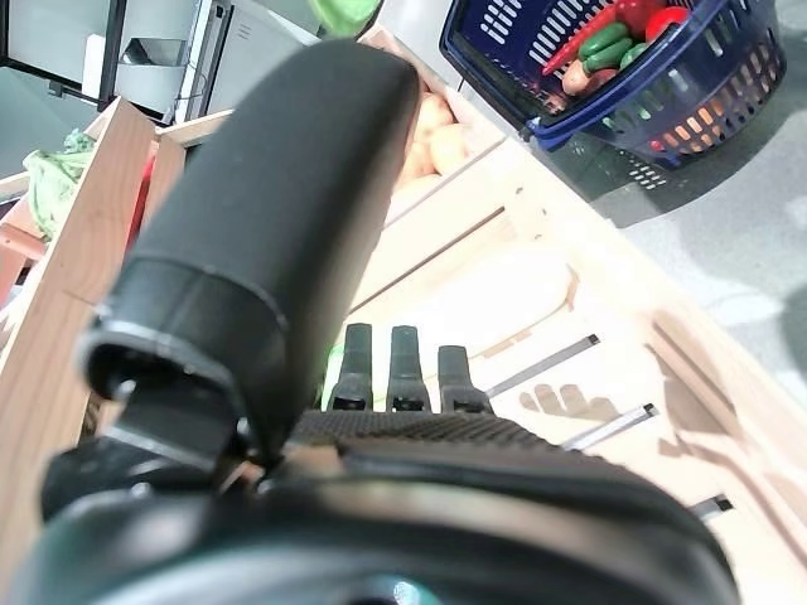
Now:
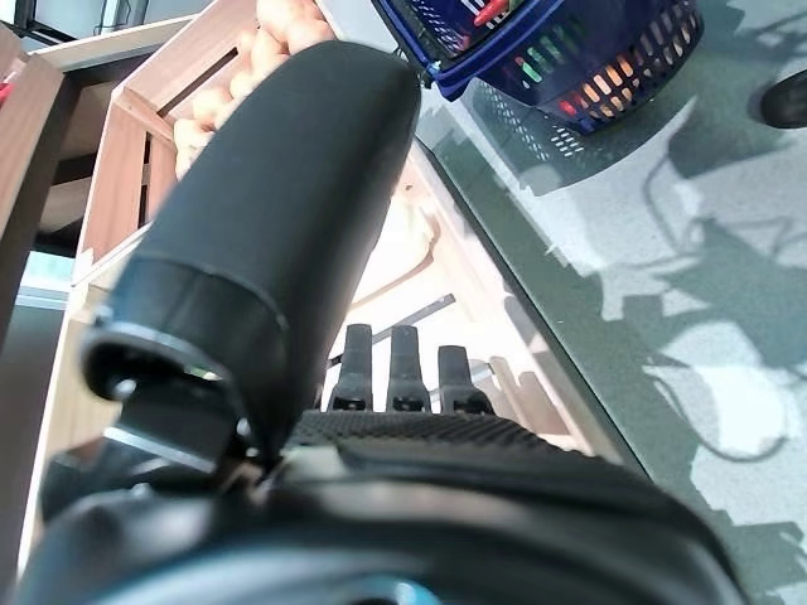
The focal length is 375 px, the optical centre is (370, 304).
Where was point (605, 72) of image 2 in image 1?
[698, 114]
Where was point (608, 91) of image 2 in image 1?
[699, 130]
